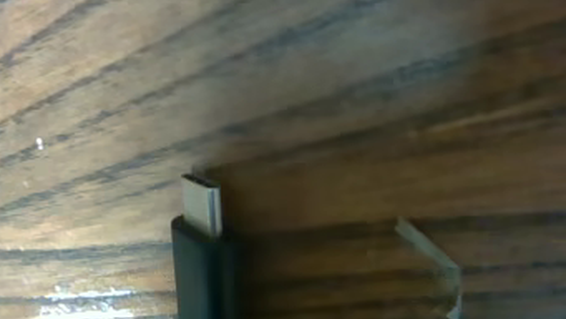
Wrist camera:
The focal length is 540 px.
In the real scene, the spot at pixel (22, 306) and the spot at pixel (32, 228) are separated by 0.9 inches, point to point.
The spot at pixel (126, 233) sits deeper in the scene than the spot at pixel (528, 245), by 0.9 inches.
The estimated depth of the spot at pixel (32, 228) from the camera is 3.8 inches.
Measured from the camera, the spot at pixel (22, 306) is 4.3 inches away.
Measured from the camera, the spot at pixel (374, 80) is 2.6 inches away.
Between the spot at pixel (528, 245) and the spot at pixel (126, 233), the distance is 2.4 inches.
